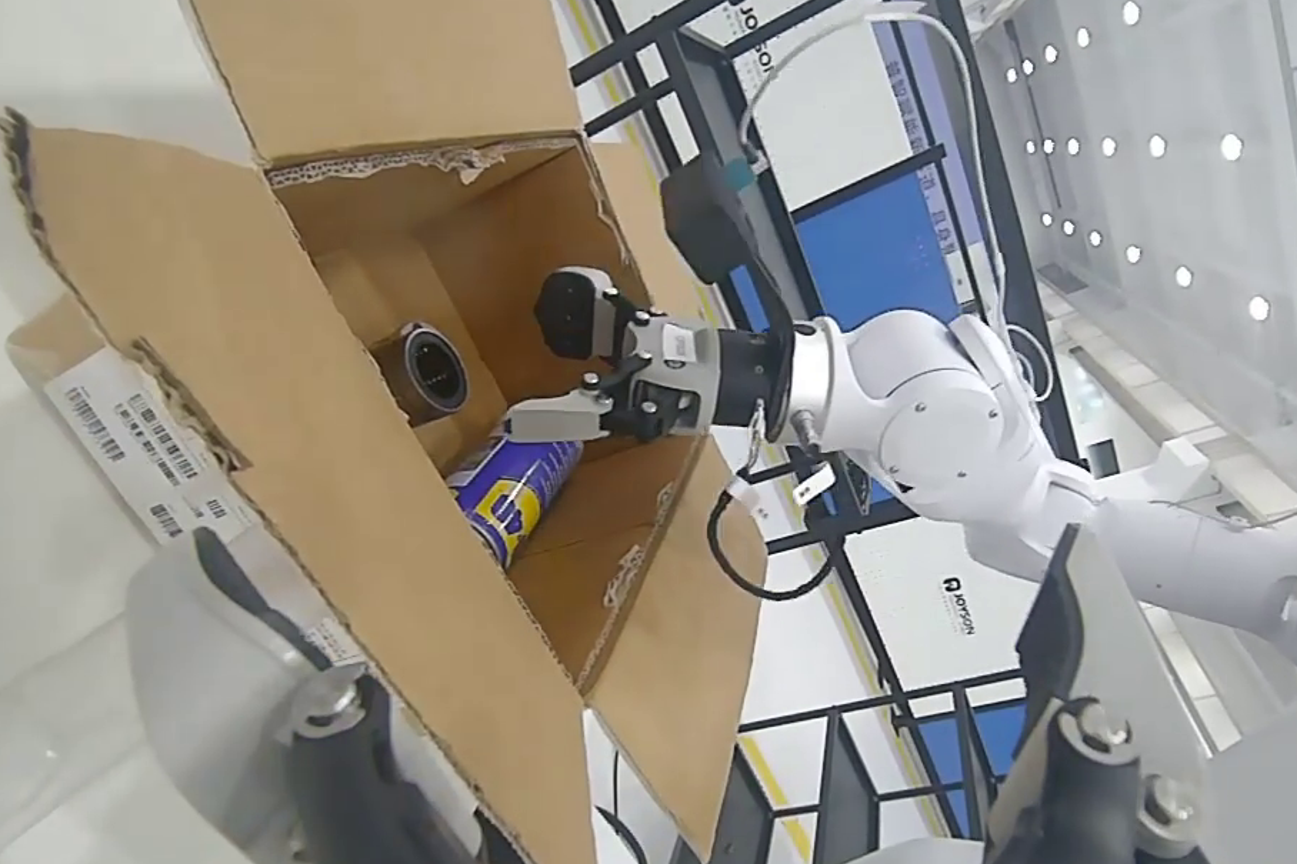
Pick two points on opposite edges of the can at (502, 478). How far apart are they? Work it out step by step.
True span ≈ 5.6 cm
Edge pixels: (473, 458), (546, 508)
Apparent span = √((546 - 473)² + (508 - 458)²) = 88 px
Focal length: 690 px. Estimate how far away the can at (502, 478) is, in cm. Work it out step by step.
Distance = focal length × true span / apparent span = 690 × 5.6 / 88 = 43.9 cm
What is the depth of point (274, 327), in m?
0.174
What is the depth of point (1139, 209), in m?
5.348
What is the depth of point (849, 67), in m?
2.707
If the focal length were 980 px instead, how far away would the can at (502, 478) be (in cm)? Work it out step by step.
Distance = focal length × true span / apparent span = 980 × 5.6 / 88 = 62.4 cm
